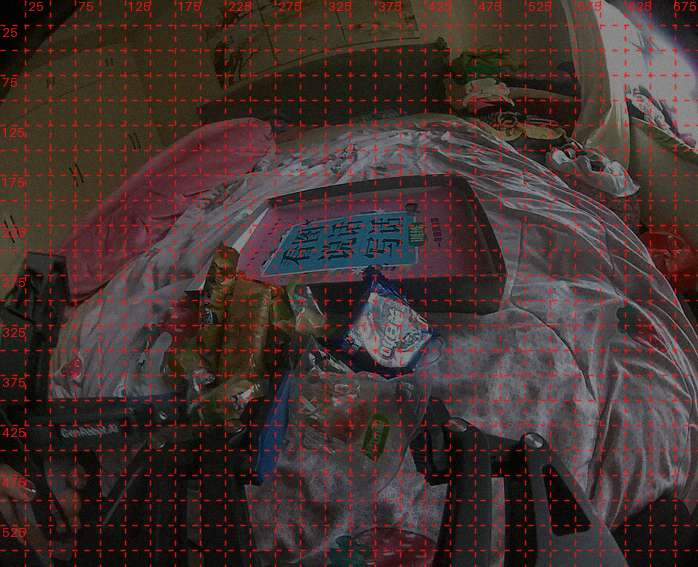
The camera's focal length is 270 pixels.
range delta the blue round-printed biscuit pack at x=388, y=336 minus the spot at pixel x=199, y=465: 9.6 cm
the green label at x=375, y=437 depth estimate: 9.2 cm
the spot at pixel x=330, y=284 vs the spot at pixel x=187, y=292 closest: the spot at pixel x=330, y=284
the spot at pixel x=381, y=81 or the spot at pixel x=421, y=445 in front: the spot at pixel x=421, y=445
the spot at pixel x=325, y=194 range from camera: 37.9 cm
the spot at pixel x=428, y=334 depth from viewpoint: 16.8 cm
